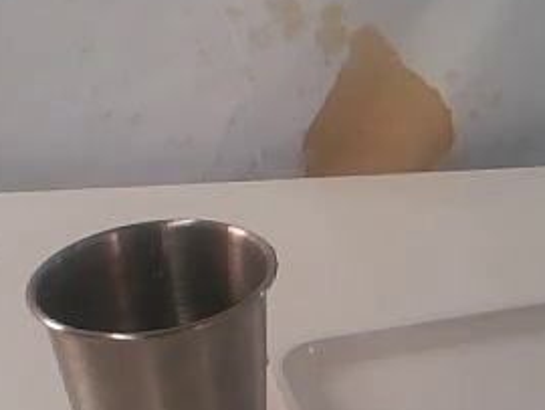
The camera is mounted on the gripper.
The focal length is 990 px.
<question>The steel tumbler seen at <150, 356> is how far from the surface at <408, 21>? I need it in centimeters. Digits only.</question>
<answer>45.7</answer>
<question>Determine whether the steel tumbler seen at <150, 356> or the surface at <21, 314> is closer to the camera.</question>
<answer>steel tumbler seen at <150, 356></answer>
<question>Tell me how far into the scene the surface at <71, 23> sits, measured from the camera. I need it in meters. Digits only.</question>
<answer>0.694</answer>
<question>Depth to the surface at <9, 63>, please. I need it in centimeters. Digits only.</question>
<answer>70.2</answer>
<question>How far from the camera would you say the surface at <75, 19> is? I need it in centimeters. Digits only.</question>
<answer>69.2</answer>
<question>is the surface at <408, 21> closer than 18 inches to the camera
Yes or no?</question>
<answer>no</answer>
